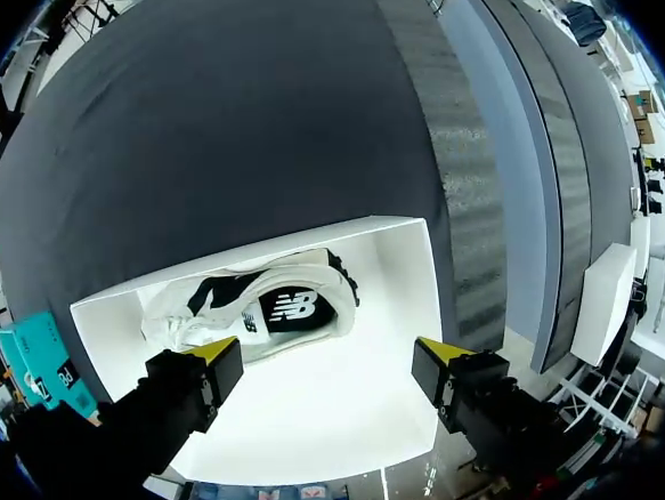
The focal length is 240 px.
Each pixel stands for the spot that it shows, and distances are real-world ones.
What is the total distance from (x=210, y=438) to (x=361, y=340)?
331 mm

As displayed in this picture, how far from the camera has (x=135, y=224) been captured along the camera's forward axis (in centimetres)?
26.7

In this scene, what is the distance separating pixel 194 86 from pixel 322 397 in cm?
51.6

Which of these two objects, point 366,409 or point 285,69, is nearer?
point 285,69

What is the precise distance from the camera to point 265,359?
228mm

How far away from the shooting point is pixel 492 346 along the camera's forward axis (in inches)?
14.75

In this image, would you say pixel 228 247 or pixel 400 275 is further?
pixel 228 247

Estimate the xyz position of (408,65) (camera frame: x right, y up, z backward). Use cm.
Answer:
(12.1, 28.7, -28.1)

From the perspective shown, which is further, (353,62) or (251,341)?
(353,62)

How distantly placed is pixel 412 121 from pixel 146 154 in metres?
0.390

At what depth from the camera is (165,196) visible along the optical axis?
0.269 meters

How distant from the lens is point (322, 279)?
22.3 centimetres

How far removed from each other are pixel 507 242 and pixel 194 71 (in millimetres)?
585

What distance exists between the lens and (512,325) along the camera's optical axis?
1.858 ft

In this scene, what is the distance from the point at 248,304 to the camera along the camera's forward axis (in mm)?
213

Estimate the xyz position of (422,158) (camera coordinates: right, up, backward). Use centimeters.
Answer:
(12.6, 12.8, -30.4)

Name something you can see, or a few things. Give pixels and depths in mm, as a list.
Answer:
- box floor [331,416]: 336 mm

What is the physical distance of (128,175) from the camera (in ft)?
0.833
